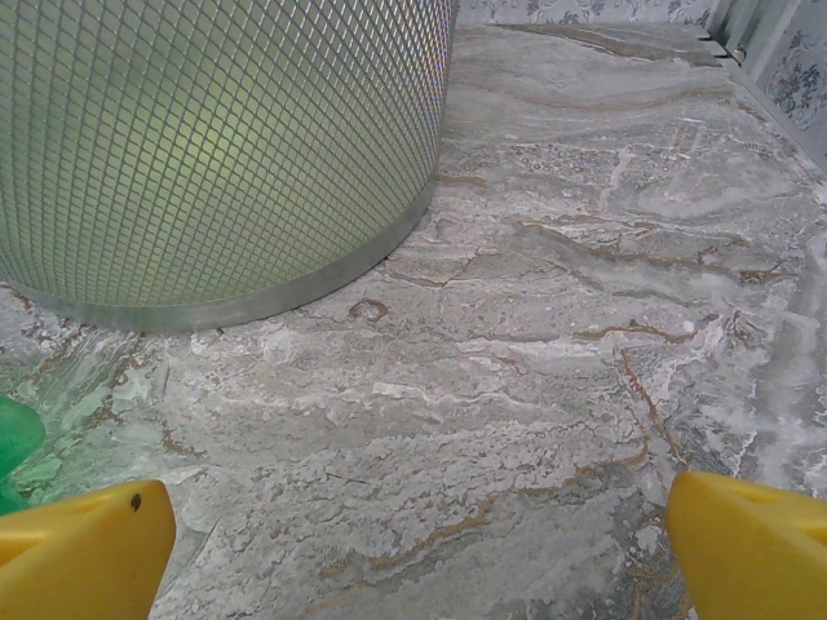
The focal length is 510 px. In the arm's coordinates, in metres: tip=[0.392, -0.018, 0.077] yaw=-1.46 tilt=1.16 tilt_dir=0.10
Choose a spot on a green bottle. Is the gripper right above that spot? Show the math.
Green bottle: at (21, 426)
Spot straight below the gripper: (419, 582)
Error right in the picture ≈ -0.107 m
Error up in the picture ≈ 0.032 m
Picture right, in the arm's axes = (cos(yaw), sin(yaw)) = (cos(-1.46), sin(-1.46)) = (0.111, -0.994)
Picture up, in the arm's axes = (-sin(yaw), cos(yaw)) = (0.994, 0.111)
Move = error right × picture right + error up × picture up = -0.107 × (0.111, -0.994) + 0.032 × (0.994, 0.111) = (0.020, 0.110) m
New position = tip + move = (0.392, -0.018) + (0.020, 0.110) = (0.412, 0.092) m
Length of the move = √(0.020² + 0.110²) = 0.112 m
Lined up (within 0.02 m)? 0.112 ≥ 0.02, so no
